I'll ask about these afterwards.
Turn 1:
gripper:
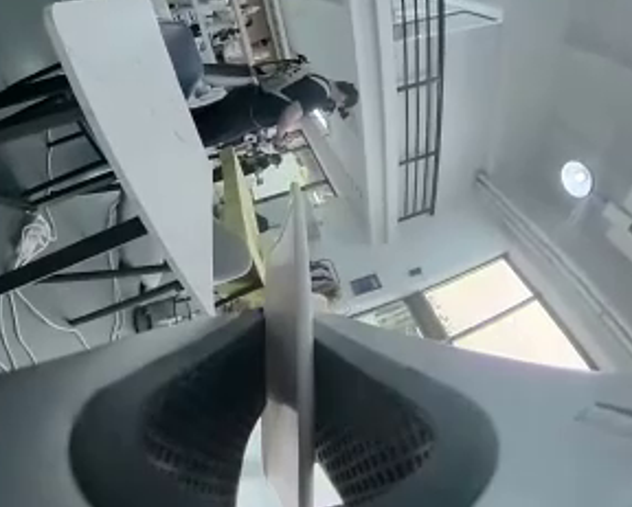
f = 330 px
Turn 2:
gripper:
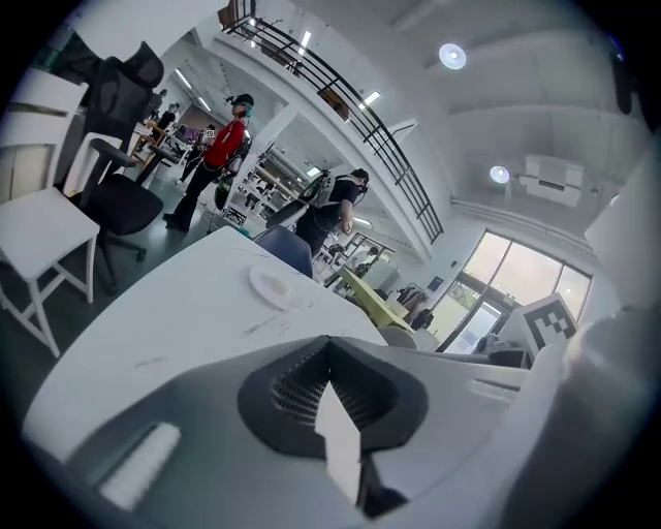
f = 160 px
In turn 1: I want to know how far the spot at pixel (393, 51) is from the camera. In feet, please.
Approx. 11 ft.
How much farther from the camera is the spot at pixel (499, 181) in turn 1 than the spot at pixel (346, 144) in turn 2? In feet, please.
11 ft.
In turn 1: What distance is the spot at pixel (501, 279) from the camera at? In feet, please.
Approx. 18 ft.
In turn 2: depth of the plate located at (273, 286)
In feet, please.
Approx. 1 ft.
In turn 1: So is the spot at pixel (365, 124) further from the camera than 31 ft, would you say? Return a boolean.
False
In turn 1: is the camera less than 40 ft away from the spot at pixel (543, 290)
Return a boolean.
True
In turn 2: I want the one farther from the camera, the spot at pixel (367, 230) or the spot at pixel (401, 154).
The spot at pixel (367, 230).
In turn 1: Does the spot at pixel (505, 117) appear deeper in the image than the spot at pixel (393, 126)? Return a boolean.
True
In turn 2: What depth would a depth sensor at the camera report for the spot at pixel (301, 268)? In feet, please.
Approx. 3 ft.
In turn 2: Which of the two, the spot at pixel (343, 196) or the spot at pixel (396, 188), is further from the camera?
The spot at pixel (396, 188).
